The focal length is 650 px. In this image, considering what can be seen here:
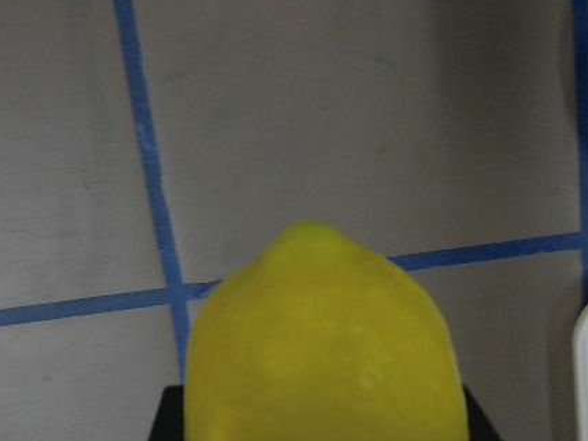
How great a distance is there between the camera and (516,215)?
1.202 ft

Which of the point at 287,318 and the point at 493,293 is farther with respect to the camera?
the point at 493,293

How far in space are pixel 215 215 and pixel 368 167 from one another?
0.087 m

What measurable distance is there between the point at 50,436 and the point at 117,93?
204 millimetres

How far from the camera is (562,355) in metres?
0.392

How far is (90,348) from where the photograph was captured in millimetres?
365

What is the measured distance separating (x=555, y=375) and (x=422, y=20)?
224mm

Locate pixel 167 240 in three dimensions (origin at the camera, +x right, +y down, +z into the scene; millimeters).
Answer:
(-70, 11, 352)

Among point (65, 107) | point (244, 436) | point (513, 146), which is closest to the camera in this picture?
point (244, 436)

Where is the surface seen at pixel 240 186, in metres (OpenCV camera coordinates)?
(-0.029, -0.018, 0.348)

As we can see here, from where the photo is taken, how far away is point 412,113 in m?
0.345

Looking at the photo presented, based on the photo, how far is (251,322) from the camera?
0.418 feet

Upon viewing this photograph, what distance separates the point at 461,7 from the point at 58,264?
0.835 feet

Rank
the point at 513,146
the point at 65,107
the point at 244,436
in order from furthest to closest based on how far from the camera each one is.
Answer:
the point at 513,146 > the point at 65,107 > the point at 244,436

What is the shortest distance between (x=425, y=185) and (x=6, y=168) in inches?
8.86

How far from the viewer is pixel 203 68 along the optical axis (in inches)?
12.96

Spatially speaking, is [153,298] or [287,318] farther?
[153,298]

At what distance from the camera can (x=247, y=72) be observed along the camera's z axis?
332mm

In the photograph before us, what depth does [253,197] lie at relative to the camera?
350mm

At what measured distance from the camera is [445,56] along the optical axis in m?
0.339

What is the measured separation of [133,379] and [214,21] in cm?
20.6

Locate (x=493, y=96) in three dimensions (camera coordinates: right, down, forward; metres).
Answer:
(0.106, -0.067, 0.347)

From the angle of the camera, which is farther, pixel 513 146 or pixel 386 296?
pixel 513 146
